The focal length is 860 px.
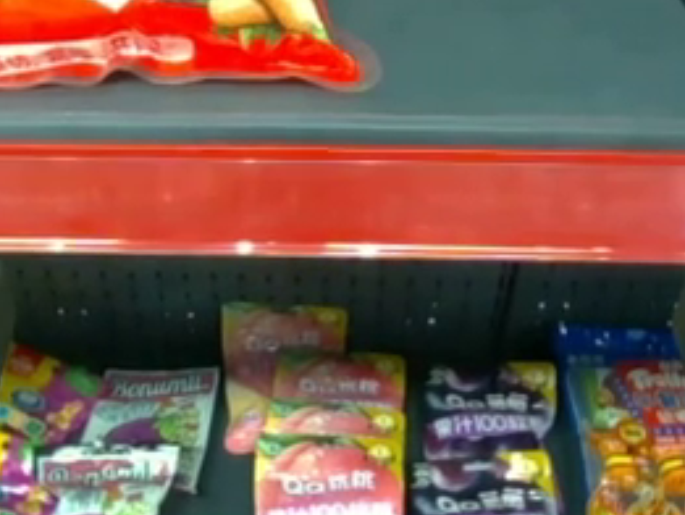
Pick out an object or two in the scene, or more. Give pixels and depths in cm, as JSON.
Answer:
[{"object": "snack packets", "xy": [326, 505], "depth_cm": 62.2}]

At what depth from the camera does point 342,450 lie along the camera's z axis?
25.57 inches

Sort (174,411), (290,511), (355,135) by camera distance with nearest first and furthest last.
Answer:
(355,135) → (290,511) → (174,411)

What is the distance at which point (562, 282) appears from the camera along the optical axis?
2.461 feet

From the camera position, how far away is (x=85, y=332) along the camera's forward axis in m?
0.770

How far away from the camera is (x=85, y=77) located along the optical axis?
1.075 ft

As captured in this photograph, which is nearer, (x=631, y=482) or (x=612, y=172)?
(x=612, y=172)

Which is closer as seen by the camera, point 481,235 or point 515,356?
point 481,235

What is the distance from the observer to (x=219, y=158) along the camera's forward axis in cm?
30.2

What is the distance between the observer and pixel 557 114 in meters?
0.321

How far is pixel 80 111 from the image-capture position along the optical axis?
31.2cm

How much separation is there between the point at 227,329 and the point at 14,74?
44.8cm

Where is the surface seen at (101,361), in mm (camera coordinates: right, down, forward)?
(-225, 97, 777)

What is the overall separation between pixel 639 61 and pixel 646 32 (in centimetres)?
3.1

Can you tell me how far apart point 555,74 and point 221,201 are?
0.142m

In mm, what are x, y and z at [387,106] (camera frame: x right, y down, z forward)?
(15, -54, 322)

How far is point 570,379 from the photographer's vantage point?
0.721 metres

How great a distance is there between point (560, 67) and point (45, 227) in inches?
8.19
